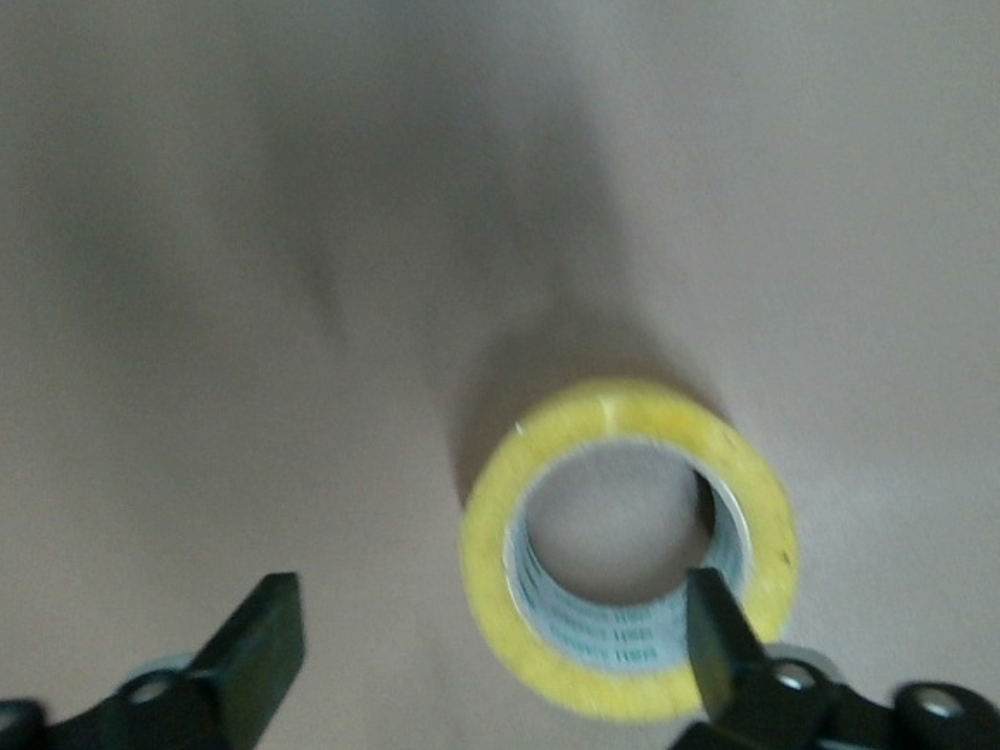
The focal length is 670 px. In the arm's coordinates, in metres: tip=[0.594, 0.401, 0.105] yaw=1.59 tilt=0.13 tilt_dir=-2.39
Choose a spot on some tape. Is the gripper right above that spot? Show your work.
Tape: pixel (607, 662)
Where the gripper would land: (520, 512)
Gap right in the image ≈ 0.028 m
Gap up in the image ≈ -0.055 m
Image right, in the arm's axes = (cos(yaw), sin(yaw)) = (cos(1.59), sin(1.59)) = (-0.019, 1.000)
Image up, in the arm's axes = (-sin(yaw), cos(yaw)) = (-1.000, -0.019)
Move = gap right × image right + gap up × image up = 0.028 × (-0.019, 1.000) + (-0.055) × (-1.000, -0.019) = (0.054, 0.029) m
New position = tip + move = (0.594, 0.401) + (0.054, 0.029) = (0.648, 0.430) m
Length of the move = √(0.054² + 0.029²) = 0.061 m
Lined up (within 0.02 m)? 0.061 ≥ 0.02, so no
